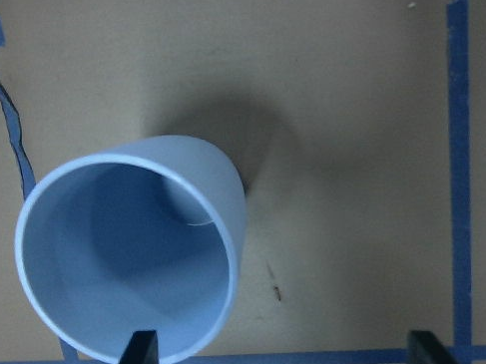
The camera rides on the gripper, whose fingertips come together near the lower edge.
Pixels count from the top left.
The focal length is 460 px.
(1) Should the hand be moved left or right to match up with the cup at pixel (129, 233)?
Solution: The cup at pixel (129, 233)? left.
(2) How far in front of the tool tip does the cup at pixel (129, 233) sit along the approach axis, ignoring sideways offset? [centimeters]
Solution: 6.9 cm forward.
